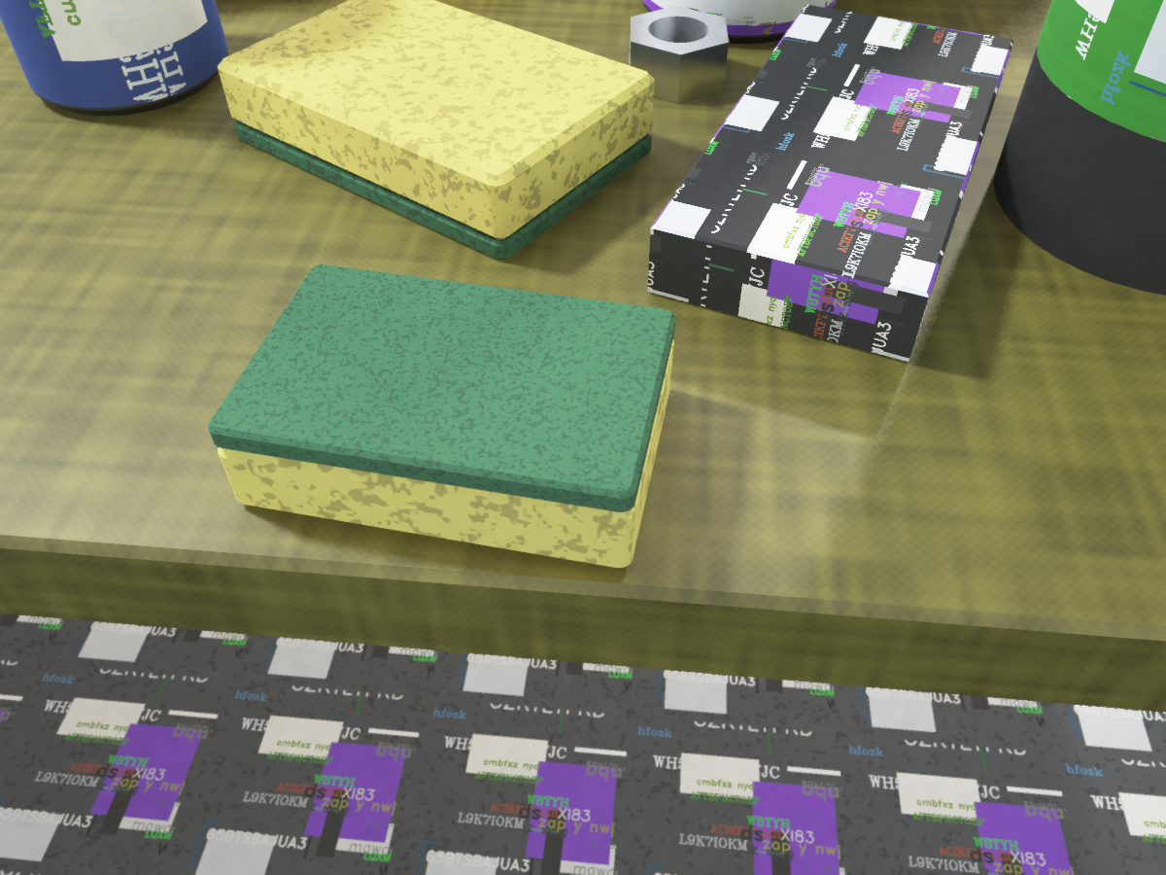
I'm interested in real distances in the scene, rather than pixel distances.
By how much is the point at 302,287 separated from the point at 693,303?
97 millimetres

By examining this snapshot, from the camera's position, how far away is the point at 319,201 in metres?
0.290

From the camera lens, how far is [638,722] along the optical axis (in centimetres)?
95.3

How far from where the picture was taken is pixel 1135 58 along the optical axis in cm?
22.9

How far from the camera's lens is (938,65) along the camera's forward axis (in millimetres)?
301

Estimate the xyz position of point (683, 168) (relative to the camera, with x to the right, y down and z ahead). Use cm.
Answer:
(3.1, -8.2, 30.1)

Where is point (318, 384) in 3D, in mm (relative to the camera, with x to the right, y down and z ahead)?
(-54, -11, 201)

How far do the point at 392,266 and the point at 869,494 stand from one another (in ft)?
0.457

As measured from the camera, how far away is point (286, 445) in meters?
0.190

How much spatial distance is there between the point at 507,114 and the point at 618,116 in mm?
32

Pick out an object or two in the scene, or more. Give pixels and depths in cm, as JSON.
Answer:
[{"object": "box", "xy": [835, 181], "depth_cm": 25.7}, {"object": "sponge", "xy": [443, 116], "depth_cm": 27.3}]

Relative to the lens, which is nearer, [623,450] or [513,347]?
[623,450]

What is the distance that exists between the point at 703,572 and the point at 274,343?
10.2 centimetres

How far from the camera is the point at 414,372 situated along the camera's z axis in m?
0.203

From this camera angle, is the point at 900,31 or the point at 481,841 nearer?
the point at 900,31

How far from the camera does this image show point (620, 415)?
0.636 feet

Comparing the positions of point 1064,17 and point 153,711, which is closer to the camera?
point 1064,17

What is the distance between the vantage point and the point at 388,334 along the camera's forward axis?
0.692 ft
